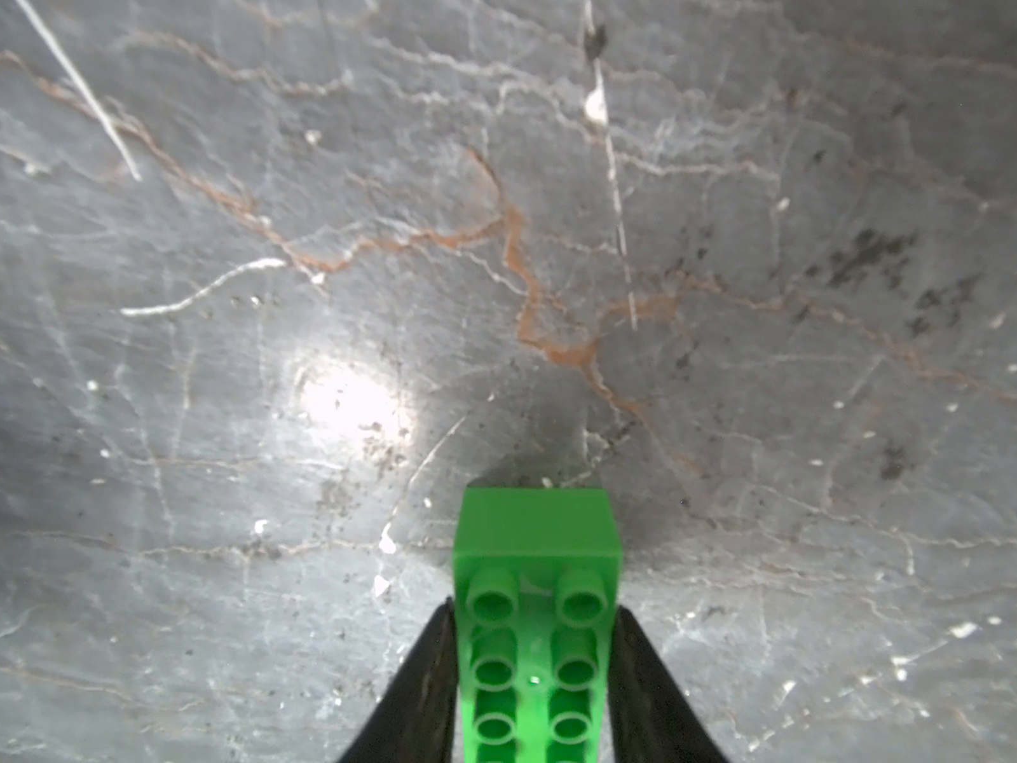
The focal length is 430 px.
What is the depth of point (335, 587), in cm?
10.4
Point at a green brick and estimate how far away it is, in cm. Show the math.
Location: (538, 544)
Edge pixels: (456, 625), (612, 625)
Span in the image = 612 - 456 = 156 px
Real span: about 3.1 cm
Distance = focal length * real span / span in the image = 430 * 3.1 / 156 = 8.5 cm
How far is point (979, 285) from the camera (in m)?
0.081
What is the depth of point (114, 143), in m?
0.069
